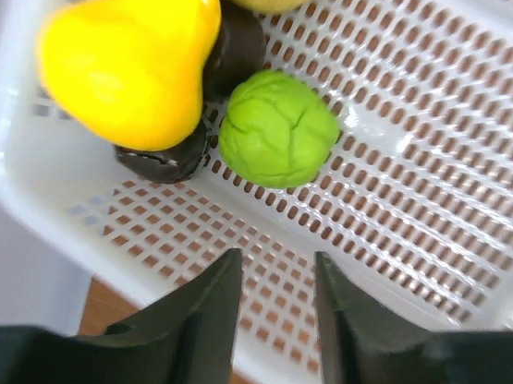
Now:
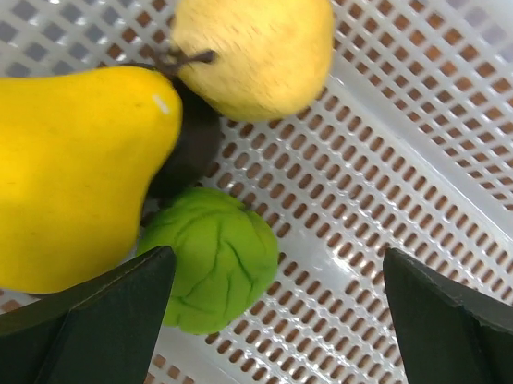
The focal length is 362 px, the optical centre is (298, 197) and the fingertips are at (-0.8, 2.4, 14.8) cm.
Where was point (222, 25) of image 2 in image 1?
out of view
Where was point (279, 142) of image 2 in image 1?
[318, 28]
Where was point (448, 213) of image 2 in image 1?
[506, 57]
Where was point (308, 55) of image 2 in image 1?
out of view
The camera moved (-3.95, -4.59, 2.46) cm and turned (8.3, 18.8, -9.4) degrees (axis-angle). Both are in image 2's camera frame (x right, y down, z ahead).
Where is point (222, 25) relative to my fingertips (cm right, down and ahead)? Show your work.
Same point in image 1: out of view, so can't triangulate
Estimated depth ~ 13.7 cm
Right of the camera = (x - centre x) * depth / focal length = (222 - 298) * 13.7 / 362 = -2.9 cm
Down from the camera = (y - centre y) * depth / focal length = (25 - 197) * 13.7 / 362 = -6.5 cm
Offset = (right, down, depth) - fingertips = (-2.9, -6.5, 13.7) - (-0.8, 2.4, 14.8) = (-2.1, -8.9, -1.1) cm
Would the fingertips close on that exact spot? no
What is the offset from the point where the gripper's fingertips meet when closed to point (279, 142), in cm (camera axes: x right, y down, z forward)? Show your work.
Same point in image 1: (318, 28)
Lens distortion: small
With the camera's turn undone = (318, 28) rotated by (-8.3, -18.8, 9.4) degrees = (222, 81)
Shift in y = 81 - 142 = -61 px
Pixels from centre = 81 - 197 = -116 px
Depth = (focal length * move down - pixels from centre * move ahead) / shift = (362 * (-4.59) - (-116) * 2.46) / (-61) = (-1661.58 - (-285.36)) / (-61) = -1376.22 / (-61) = 22.6 cm
Right of the camera = (x - centre x) * depth / focal length = (279 - 298) * 22.6 / 362 = -1.2 cm
Down from the camera = (y - centre y) * depth / focal length = (142 - 197) * 22.6 / 362 = -3.4 cm
Offset = (right, down, depth) - fingertips = (-1.2, -3.4, 22.6) - (-0.8, 2.4, 14.8) = (-0.4, -5.8, 7.8) cm
Would the fingertips close on that exact spot? no
